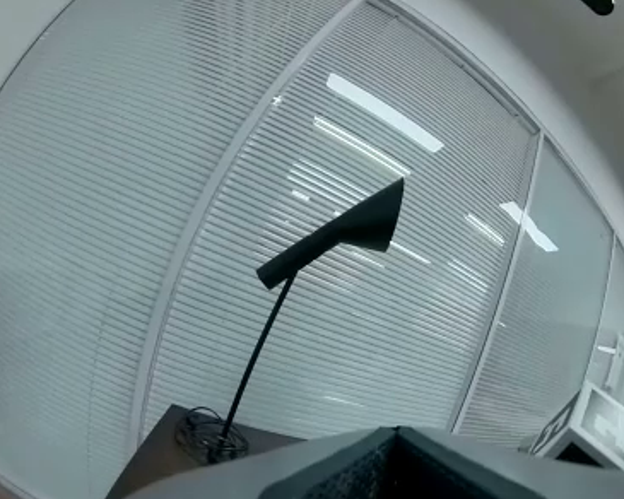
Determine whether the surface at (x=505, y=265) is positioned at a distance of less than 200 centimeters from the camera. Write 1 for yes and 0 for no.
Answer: 1
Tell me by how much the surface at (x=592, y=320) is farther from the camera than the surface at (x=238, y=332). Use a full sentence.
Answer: With the surface at (x=238, y=332) set to zero depth, the surface at (x=592, y=320) sits at 24.2 centimeters.
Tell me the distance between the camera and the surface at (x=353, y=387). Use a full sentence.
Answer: The estimated depth of the surface at (x=353, y=387) from the camera is 70.9 centimeters.
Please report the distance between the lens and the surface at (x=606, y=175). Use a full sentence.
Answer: The range from the camera to the surface at (x=606, y=175) is 111.8 centimeters.
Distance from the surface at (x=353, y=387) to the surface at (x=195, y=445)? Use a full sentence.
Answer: A string stretched from the surface at (x=195, y=445) to the surface at (x=353, y=387) would measure 46.2 centimeters.
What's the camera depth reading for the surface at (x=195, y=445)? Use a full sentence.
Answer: The camera's distance to the surface at (x=195, y=445) comes out to 43.7 centimeters.
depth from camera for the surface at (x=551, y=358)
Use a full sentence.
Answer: From the viewpoint of this photo, the surface at (x=551, y=358) is 84.3 centimeters away.
